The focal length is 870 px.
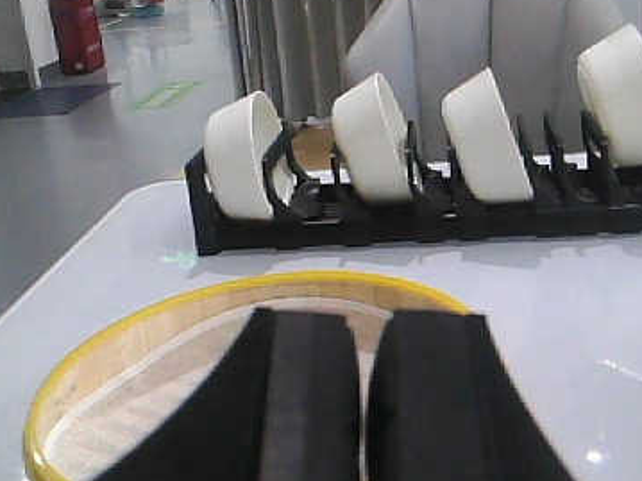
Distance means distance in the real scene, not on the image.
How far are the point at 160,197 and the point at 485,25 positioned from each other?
85.4 cm

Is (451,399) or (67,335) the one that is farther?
(67,335)

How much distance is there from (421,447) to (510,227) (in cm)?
62.8

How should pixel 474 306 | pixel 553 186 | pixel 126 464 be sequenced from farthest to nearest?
pixel 553 186 → pixel 474 306 → pixel 126 464

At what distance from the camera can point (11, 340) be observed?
634mm

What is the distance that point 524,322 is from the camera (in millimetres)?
573

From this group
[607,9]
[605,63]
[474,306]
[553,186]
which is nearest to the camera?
[474,306]

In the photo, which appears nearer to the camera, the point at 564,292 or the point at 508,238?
the point at 564,292

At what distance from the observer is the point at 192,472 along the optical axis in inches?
3.21

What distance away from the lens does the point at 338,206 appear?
2.485 ft

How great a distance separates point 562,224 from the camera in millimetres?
689

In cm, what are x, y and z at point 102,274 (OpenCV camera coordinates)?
(-17.7, 2.7, 72.8)

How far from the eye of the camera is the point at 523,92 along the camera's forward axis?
4.957 feet

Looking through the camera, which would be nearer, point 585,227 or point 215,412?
point 215,412

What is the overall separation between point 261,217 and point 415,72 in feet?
2.954

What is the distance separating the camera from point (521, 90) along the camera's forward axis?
4.963ft

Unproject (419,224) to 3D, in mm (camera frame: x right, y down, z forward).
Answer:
(80, -13, 707)

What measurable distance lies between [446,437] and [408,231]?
627mm

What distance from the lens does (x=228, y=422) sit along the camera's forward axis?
90 mm

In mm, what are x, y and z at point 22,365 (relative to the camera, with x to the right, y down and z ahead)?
(-196, 81, 598)

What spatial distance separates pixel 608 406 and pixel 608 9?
109.3cm

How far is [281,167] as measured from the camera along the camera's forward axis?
0.785 metres

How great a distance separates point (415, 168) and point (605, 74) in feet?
0.580
